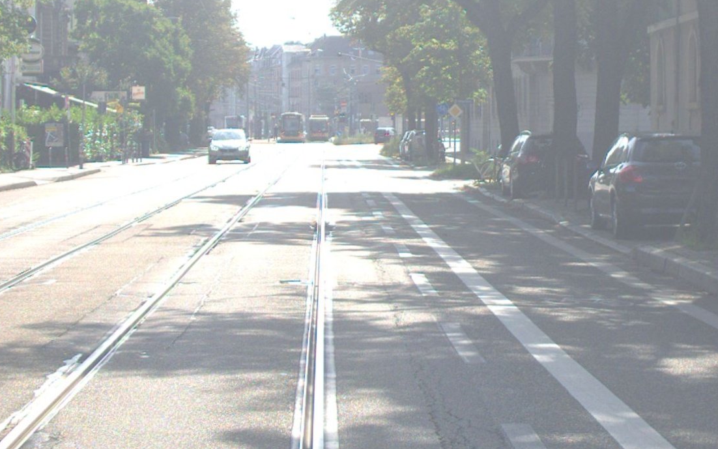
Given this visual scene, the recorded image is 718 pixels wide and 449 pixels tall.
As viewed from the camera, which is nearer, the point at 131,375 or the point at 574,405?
the point at 574,405

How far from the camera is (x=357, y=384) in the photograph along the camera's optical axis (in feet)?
43.4

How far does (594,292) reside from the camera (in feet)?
69.0

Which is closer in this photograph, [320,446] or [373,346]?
[320,446]

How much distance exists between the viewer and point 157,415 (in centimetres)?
1175

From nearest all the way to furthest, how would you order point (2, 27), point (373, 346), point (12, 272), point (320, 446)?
1. point (320, 446)
2. point (373, 346)
3. point (12, 272)
4. point (2, 27)

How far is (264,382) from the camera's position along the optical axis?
13.2 m

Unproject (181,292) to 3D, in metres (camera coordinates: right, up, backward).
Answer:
(-1.63, -0.62, -20.56)

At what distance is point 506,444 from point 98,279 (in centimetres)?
1140

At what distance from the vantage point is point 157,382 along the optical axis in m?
13.2

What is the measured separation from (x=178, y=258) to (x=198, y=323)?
812cm

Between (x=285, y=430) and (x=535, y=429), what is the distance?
1.26m

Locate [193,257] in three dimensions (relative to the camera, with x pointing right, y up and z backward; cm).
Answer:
(-189, -38, -2550)

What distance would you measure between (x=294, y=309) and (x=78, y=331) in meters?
2.53

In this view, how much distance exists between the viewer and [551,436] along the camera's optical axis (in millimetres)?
10983

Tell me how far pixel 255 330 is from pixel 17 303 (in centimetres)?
330

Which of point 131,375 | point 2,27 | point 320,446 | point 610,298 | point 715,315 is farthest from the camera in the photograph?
point 2,27

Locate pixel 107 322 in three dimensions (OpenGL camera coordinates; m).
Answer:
(-1.93, -0.75, -17.14)

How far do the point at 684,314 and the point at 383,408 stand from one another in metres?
7.13

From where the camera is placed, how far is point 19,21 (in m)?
64.6

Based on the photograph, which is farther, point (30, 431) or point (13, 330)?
point (13, 330)

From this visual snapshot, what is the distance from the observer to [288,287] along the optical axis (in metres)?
20.7

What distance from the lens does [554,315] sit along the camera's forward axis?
60.3ft
